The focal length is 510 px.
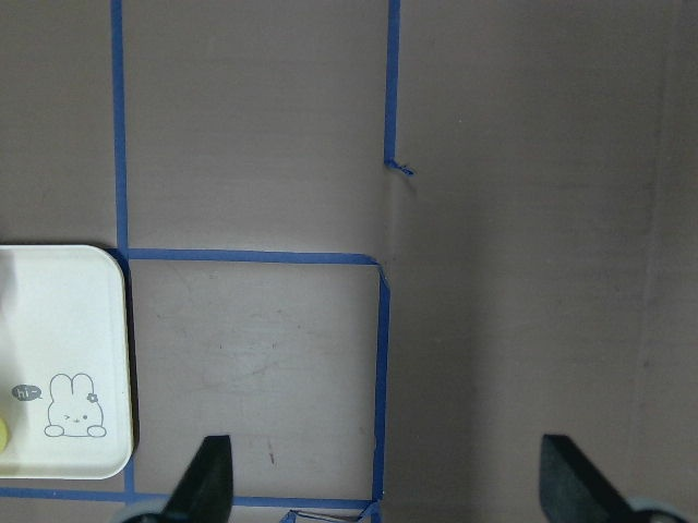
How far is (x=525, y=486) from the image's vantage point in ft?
1.589

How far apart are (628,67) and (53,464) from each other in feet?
2.108

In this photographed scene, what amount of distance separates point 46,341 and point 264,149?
0.272 m

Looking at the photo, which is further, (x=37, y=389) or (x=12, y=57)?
(x=37, y=389)

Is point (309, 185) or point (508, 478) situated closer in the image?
point (309, 185)

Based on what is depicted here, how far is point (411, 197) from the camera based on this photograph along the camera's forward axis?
45.2 cm

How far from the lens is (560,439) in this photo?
0.140 meters

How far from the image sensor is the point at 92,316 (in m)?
0.467

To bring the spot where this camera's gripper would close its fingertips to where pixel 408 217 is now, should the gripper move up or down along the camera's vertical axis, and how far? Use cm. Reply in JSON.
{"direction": "up", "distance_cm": 9.9}

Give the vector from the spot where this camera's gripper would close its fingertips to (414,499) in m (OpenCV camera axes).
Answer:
(0.048, 0.170, 0.327)

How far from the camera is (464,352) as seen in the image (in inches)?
18.46

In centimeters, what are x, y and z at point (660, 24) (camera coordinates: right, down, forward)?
(26.5, -20.6, 43.2)

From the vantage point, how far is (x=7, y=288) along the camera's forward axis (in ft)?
1.525

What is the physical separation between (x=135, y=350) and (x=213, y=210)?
0.151m

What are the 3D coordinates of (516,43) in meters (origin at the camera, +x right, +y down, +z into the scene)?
(0.142, -0.190, 0.435)

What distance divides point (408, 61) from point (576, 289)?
0.253m

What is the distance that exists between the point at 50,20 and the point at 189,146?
0.524ft

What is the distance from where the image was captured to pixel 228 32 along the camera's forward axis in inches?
17.20

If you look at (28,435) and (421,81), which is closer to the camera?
(421,81)

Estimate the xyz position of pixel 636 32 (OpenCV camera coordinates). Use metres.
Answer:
(0.245, -0.199, 0.433)

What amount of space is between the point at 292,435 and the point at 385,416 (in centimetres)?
9.0

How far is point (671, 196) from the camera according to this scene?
17.69 inches

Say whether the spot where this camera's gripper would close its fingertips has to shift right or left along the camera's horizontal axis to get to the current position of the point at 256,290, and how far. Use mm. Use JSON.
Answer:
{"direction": "left", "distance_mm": 100}

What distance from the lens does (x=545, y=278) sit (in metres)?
0.459

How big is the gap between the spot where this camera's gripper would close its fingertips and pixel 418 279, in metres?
0.307
